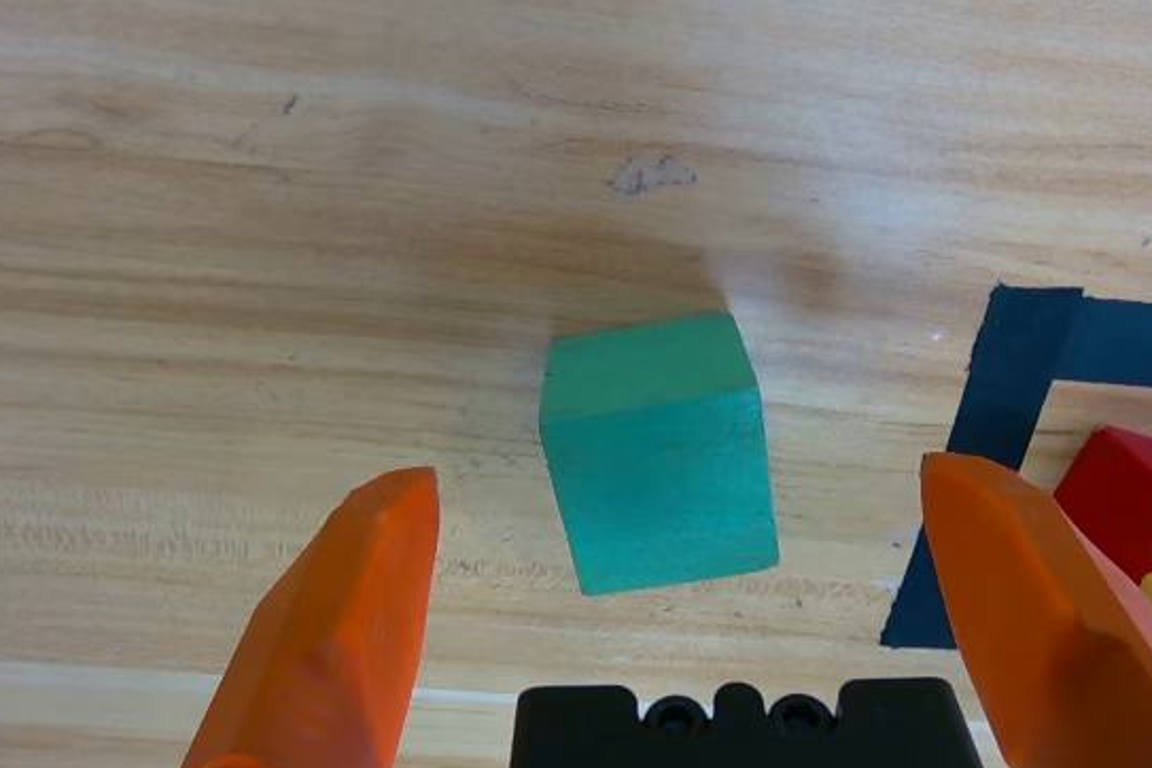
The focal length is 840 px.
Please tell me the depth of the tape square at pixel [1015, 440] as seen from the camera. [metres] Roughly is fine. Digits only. 0.20
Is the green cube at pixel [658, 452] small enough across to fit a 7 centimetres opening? Yes
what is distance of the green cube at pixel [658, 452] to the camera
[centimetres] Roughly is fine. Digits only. 15
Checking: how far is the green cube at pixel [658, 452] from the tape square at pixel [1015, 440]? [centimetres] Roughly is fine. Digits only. 10
